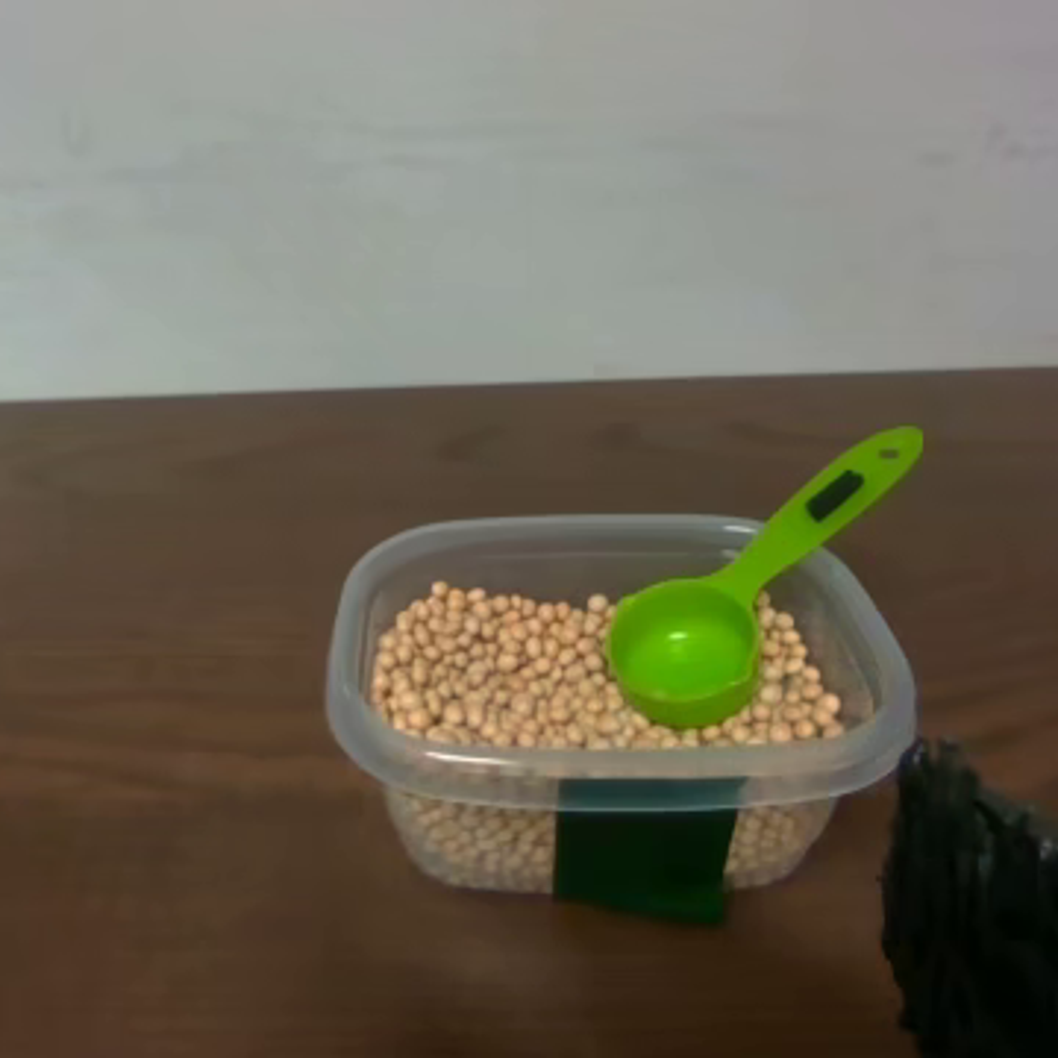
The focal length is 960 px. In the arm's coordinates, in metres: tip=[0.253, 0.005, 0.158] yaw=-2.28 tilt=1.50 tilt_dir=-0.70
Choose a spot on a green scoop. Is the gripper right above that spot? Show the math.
Green scoop: pixel (700, 633)
Spot straight below the gripper: below the image
Offset right in the image ≈ 0.083 m
Offset up in the image ≈ 0.172 m
Image right, in the arm's axes = (cos(yaw), sin(yaw)) = (cos(-2.28), sin(-2.28)) = (-0.651, -0.759)
Image up, in the arm's axes = (-sin(yaw), cos(yaw)) = (0.759, -0.651)
Move = offset right · image right + offset up · image up = 0.083 · (-0.651, -0.759) + 0.172 · (0.759, -0.651) = (0.077, -0.175) m
New position = tip + move = (0.253, 0.005) + (0.077, -0.175) = (0.330, -0.170) m
Distance to move = √(0.077² + (-0.175)²) = 0.191 m
Lined up (within 0.02 m)? 0.191 ≥ 0.02, so no
